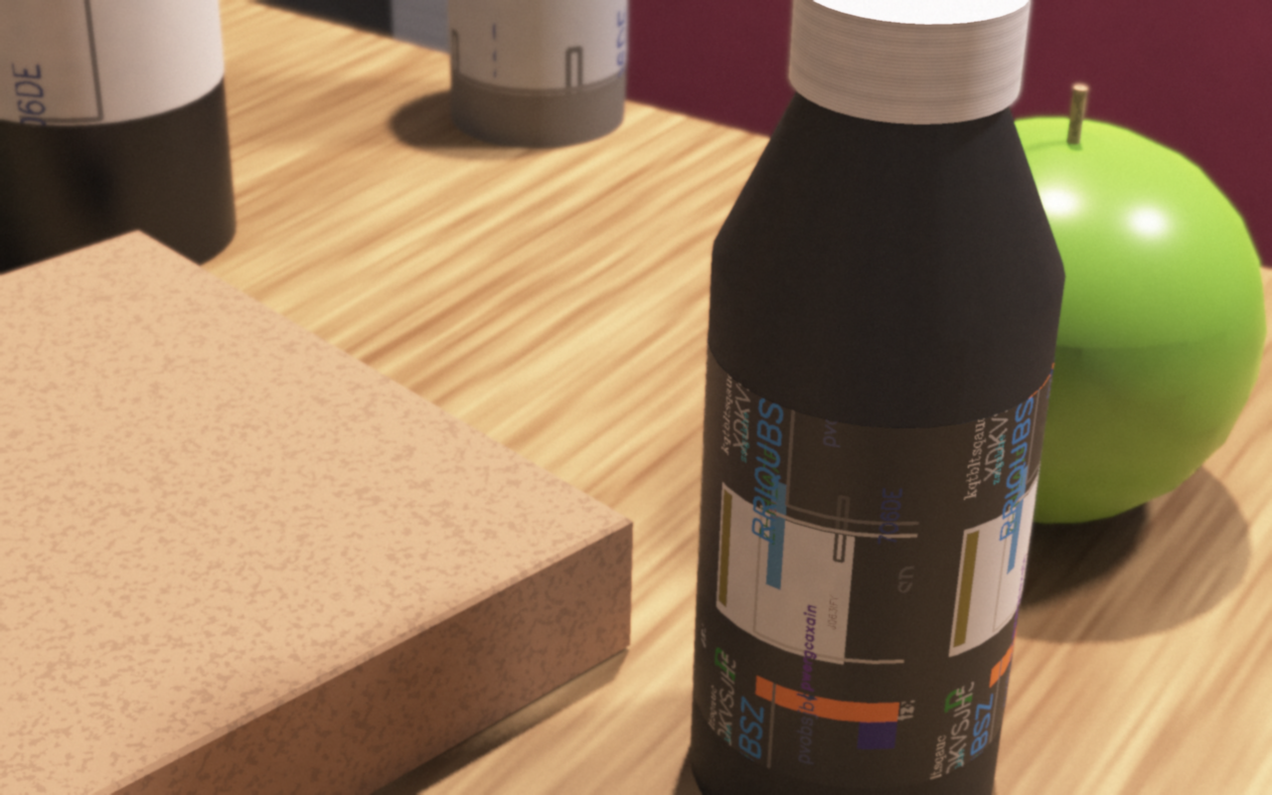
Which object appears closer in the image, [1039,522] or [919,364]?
[919,364]

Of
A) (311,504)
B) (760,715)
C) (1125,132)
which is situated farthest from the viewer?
(1125,132)

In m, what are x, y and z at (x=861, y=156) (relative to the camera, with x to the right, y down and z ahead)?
(0.028, -0.030, 0.254)

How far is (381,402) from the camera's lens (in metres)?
0.361

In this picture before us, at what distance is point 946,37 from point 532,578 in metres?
0.116

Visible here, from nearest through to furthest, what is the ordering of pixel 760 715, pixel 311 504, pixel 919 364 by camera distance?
pixel 919 364
pixel 760 715
pixel 311 504

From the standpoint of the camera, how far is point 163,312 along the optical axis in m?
0.389

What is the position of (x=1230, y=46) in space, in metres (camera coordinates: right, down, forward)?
(0.242, -0.143, 0.819)

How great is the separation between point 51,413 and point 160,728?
93 mm

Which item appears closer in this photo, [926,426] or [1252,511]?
[926,426]

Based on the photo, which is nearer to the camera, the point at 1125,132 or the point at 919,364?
the point at 919,364

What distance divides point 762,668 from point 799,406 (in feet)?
0.145

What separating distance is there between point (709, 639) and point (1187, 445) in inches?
4.11

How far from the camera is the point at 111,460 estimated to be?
0.342 meters

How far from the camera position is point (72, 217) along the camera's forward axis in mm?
446

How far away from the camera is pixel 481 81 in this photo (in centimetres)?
52.6

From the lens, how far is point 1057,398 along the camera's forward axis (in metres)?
0.340

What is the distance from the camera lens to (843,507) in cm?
26.8

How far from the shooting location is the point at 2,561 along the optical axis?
31.6 cm

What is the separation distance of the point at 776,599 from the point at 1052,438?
0.277 feet

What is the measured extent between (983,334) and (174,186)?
0.248 metres

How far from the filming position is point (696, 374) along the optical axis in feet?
1.402

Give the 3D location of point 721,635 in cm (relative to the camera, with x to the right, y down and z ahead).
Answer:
(1.2, 3.5, 29.2)
